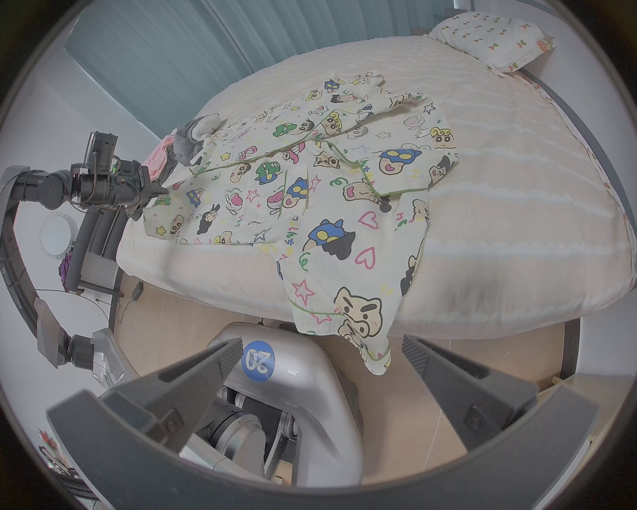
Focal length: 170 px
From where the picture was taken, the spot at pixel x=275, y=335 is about 387 mm away.
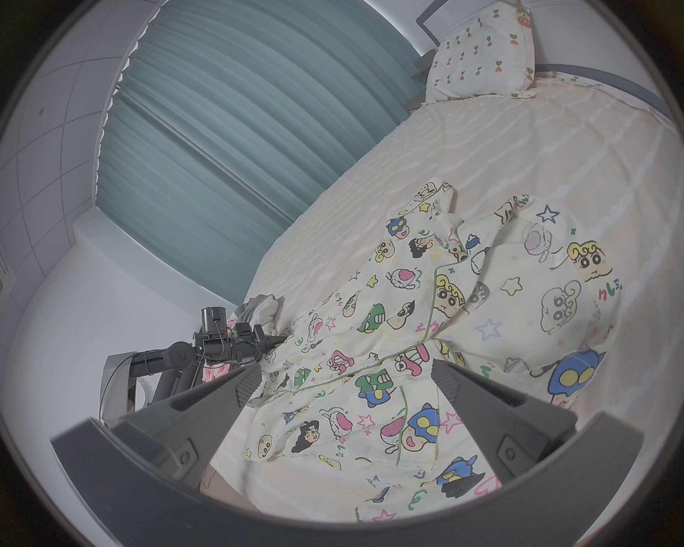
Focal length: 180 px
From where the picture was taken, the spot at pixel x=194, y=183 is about 1315 mm away.
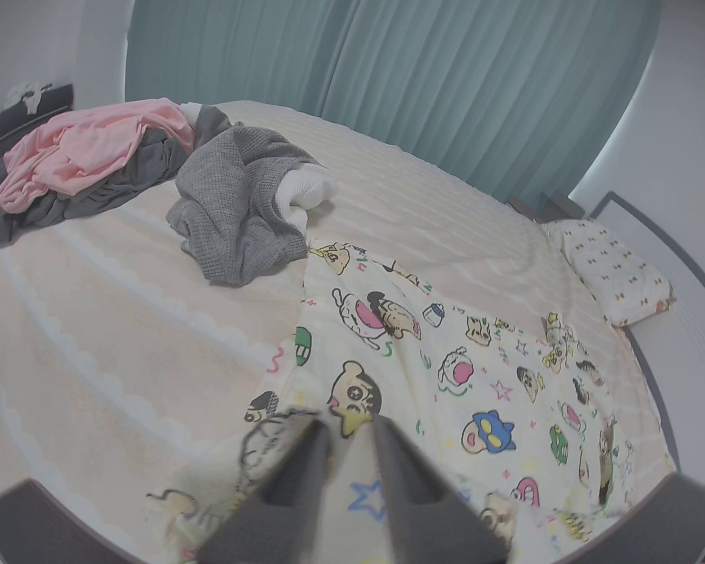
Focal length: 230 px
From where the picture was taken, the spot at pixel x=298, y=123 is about 757 mm away.
